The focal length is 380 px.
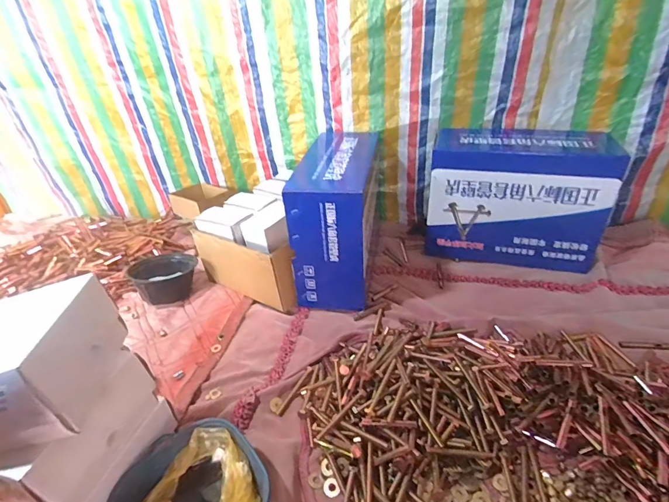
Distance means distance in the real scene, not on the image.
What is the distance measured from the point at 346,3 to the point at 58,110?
989 mm

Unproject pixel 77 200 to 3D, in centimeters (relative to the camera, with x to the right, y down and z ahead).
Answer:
(-96.0, -18.7, 143.5)

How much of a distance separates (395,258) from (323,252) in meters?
0.317

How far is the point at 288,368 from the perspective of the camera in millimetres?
757

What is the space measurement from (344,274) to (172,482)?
0.473m

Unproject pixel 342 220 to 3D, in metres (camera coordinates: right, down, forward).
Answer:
(0.017, -0.060, 0.760)

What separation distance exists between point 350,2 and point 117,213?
1.102 m

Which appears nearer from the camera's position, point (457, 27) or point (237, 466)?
point (237, 466)

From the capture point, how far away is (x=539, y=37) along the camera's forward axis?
0.854 metres

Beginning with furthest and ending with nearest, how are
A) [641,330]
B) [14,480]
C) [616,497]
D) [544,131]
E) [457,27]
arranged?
[544,131]
[457,27]
[641,330]
[616,497]
[14,480]

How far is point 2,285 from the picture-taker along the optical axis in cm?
100.9

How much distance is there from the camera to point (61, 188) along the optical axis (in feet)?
4.623

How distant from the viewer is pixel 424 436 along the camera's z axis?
57.5cm

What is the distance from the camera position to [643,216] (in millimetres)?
1063

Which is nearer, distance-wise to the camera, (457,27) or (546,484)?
(546,484)

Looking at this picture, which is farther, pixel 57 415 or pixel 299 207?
pixel 299 207

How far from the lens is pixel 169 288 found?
923mm

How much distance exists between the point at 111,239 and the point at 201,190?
1.069 ft

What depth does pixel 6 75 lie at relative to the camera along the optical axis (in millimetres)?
1189

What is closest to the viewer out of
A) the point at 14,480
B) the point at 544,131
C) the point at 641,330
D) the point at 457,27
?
the point at 14,480

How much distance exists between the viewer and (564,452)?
0.574m

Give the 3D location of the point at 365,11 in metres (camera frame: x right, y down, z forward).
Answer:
(0.071, -0.554, 0.890)

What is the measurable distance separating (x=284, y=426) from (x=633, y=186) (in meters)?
1.068
